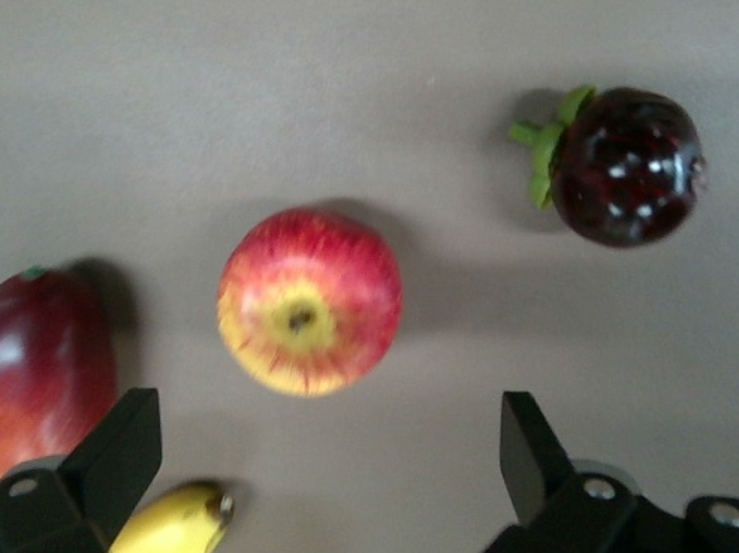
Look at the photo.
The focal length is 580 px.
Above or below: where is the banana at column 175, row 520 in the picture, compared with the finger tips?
below

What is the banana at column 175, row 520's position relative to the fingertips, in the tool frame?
left 0.081 m; down 0.099 m; forward 0.102 m

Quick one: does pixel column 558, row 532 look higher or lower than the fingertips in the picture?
lower

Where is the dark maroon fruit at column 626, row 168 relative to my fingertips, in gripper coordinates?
right 0.104 m; up 0.071 m; forward 0.050 m

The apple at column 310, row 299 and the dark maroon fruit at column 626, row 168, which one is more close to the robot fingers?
the apple

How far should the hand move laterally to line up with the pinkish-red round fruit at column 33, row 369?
left 0.129 m

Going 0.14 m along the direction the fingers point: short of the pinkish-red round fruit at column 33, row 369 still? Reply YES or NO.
NO

